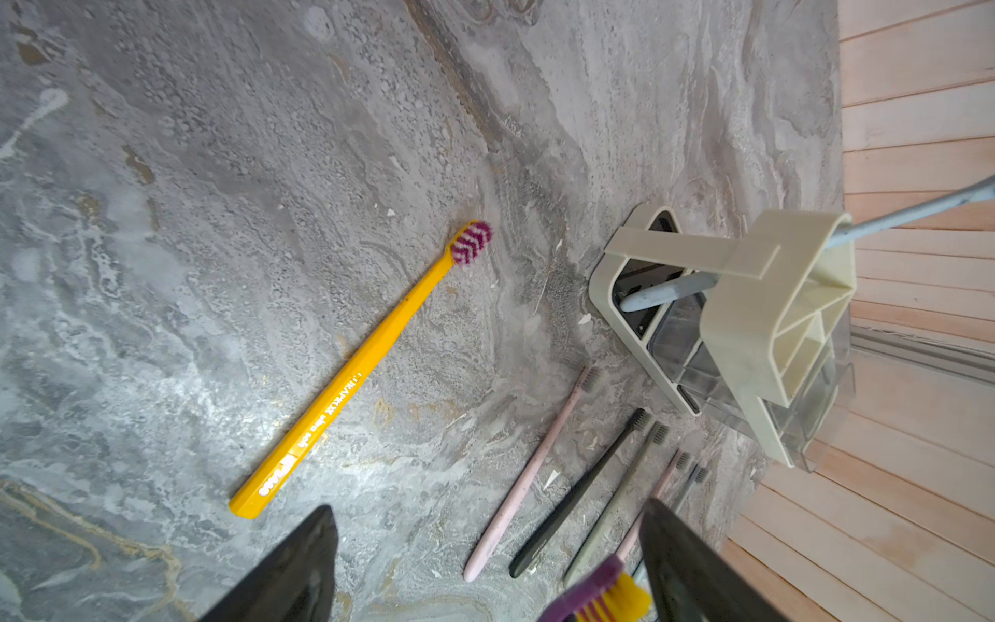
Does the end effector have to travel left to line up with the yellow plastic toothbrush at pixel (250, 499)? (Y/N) Y.
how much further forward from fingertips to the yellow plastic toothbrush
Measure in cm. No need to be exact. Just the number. 5
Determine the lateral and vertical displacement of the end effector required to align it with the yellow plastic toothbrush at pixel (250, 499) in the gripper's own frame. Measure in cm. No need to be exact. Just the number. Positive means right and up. [-11, -5]
